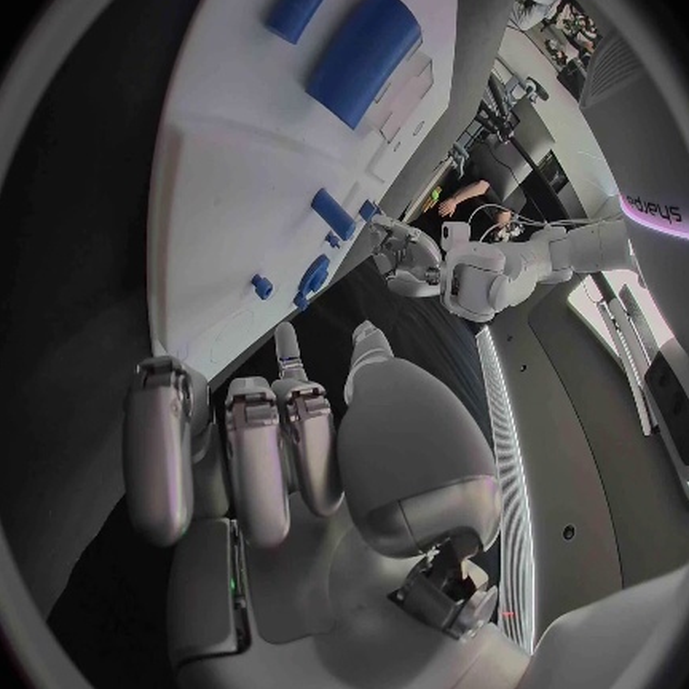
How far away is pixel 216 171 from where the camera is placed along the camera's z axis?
71 mm

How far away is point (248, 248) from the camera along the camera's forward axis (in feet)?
0.417

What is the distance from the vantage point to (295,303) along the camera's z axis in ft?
1.107

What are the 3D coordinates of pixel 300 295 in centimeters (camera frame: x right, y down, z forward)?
(-6.9, -6.1, 32.8)

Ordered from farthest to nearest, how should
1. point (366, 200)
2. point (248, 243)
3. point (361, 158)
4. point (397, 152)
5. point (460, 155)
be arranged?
point (460, 155), point (366, 200), point (397, 152), point (361, 158), point (248, 243)

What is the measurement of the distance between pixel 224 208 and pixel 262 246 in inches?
2.13

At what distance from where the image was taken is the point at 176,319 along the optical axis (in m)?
0.100

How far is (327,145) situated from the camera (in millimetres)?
142

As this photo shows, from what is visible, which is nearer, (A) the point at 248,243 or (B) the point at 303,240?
(A) the point at 248,243

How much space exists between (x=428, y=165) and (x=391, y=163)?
0.387 meters

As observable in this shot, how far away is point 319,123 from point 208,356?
190mm

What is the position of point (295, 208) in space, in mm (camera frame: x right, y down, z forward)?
(-36, -82, 146)

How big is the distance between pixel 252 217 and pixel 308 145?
60mm

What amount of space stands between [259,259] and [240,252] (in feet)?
0.090

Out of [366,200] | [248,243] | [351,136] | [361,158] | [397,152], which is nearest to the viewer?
[248,243]

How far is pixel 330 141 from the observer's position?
140 mm

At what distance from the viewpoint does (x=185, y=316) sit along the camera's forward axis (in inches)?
4.22

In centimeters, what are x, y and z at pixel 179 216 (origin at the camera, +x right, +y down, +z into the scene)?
(-6.8, -4.3, 6.8)

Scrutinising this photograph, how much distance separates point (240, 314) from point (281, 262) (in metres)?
0.062

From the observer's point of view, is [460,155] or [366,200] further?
[460,155]

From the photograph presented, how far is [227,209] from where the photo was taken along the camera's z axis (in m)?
0.091

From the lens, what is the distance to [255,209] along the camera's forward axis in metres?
0.111

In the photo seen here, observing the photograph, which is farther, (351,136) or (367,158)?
(367,158)
